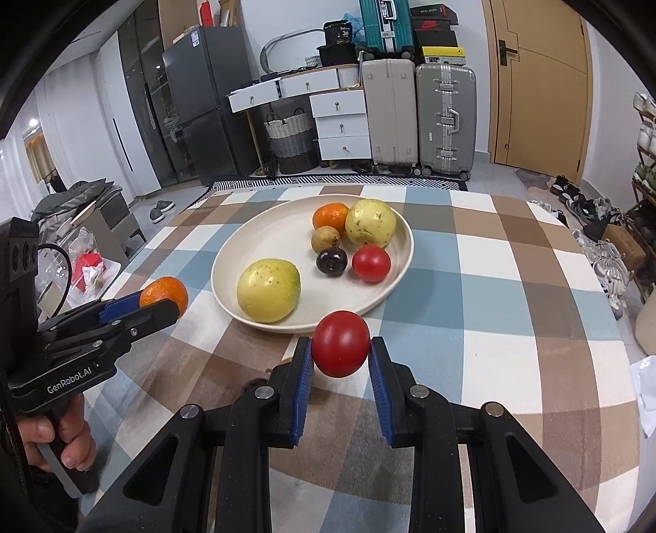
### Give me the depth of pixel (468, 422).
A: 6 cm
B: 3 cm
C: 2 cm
A

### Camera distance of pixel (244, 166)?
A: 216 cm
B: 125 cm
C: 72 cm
A

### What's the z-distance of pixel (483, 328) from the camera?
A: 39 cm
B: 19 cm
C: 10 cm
B

